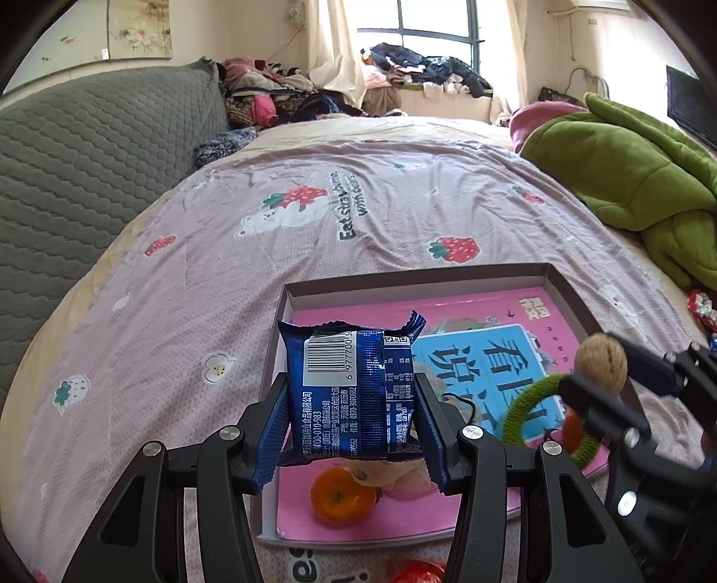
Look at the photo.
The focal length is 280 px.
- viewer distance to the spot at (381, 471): 137 mm
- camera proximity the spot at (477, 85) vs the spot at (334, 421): the spot at (334, 421)
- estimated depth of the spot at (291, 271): 320 mm
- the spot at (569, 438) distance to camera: 137 mm
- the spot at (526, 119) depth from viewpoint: 538 mm
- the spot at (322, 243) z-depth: 357 mm
